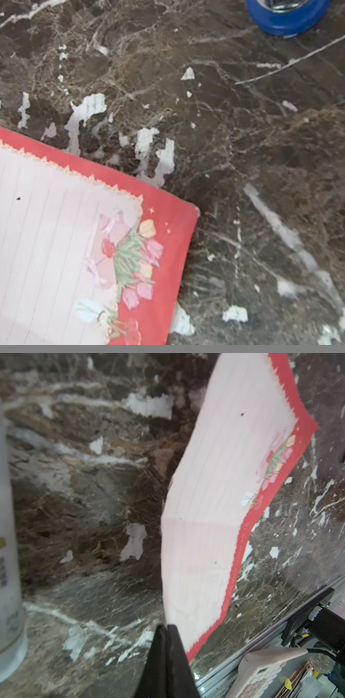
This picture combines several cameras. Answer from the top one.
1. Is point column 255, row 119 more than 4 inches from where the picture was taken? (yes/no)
Yes
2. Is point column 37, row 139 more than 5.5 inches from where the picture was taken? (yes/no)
Yes
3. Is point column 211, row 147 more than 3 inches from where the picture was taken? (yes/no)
Yes
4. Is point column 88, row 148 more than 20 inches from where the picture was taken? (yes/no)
No
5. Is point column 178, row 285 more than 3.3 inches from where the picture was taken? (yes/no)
Yes
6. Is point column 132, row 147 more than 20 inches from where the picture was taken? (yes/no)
No
